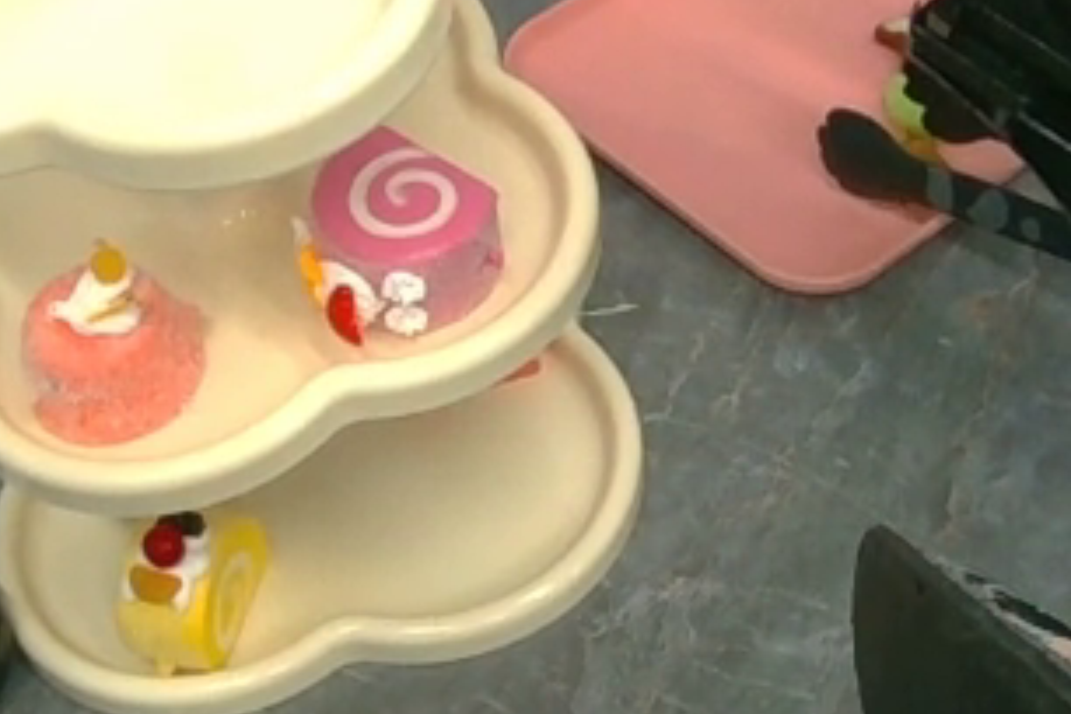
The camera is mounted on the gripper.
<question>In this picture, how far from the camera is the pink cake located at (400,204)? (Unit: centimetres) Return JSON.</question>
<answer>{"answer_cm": 45.2}</answer>
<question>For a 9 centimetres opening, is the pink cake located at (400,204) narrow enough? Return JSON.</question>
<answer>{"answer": true}</answer>
